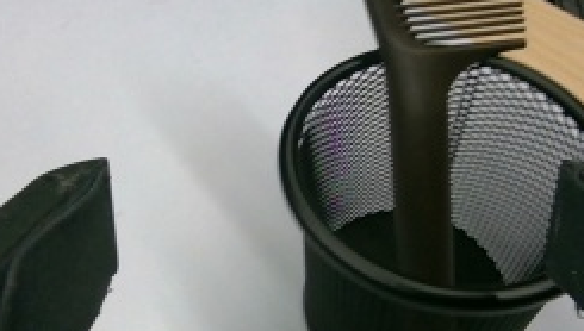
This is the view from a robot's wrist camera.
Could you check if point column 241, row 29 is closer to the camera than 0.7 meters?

yes

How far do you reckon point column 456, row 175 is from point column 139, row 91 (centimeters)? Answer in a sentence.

Measured in 3D, the distance from point column 456, row 175 to point column 139, row 91 is 19.0 centimeters.

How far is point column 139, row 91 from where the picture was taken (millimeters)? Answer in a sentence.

The z-distance from the camera to point column 139, row 91 is 305 millimeters.

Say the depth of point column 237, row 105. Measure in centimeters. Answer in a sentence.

The z-distance from the camera to point column 237, row 105 is 29.5 centimeters.

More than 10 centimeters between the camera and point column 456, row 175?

yes

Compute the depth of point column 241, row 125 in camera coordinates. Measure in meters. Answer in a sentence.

The camera sees point column 241, row 125 at a depth of 0.285 meters.

